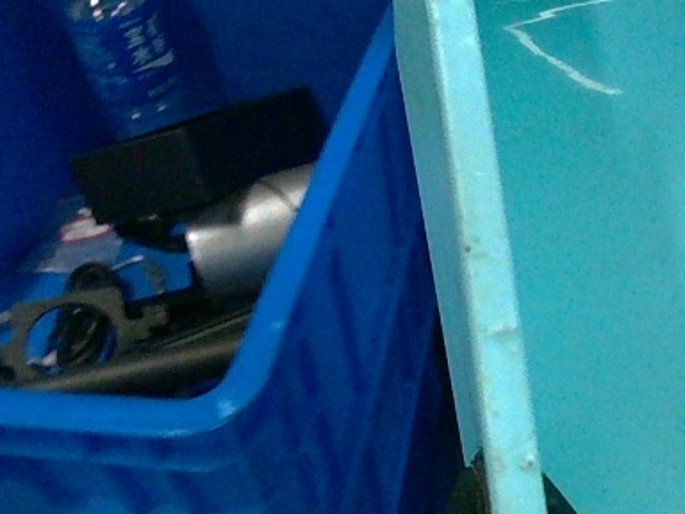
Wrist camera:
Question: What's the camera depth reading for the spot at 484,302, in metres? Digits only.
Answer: 0.068

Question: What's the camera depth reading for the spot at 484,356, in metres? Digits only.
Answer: 0.069

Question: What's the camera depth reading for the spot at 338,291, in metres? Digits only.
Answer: 0.383

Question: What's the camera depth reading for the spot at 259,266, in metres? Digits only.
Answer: 0.519

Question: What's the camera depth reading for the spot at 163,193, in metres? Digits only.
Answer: 0.509

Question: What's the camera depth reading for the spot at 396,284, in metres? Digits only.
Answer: 0.468

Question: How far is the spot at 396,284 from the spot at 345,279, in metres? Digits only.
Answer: 0.084

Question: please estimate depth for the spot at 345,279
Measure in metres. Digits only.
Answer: 0.391

